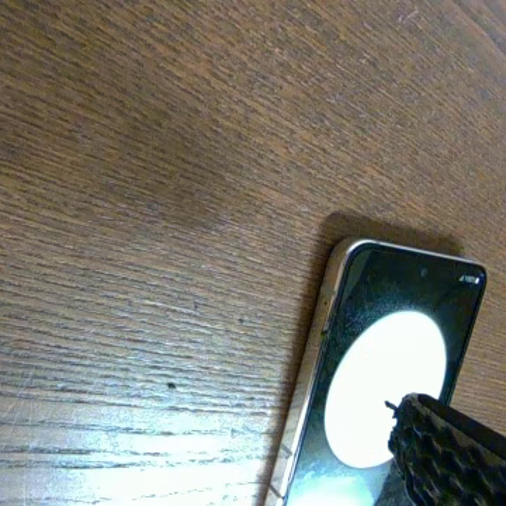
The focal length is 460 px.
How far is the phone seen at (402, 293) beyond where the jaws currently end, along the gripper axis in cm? approximately 5.6cm
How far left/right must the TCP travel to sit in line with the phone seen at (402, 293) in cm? right by 6.9cm
